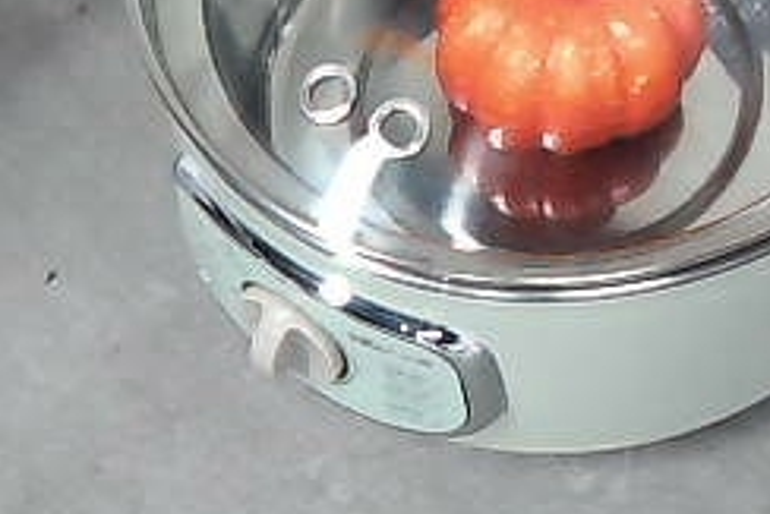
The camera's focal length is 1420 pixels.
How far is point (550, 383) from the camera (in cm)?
39.9
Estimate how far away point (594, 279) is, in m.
0.36
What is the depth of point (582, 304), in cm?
36.0
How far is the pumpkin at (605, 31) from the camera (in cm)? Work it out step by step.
Real size ≈ 7.8 cm
Edge pixels: (437, 55), (706, 18)
Size in pixels = √((706 - 437)² + (55 - 18)²) = 272 px
Depth = focal length · real size / size in pixels = 1420 · 7.8 / 272 = 40.7 cm
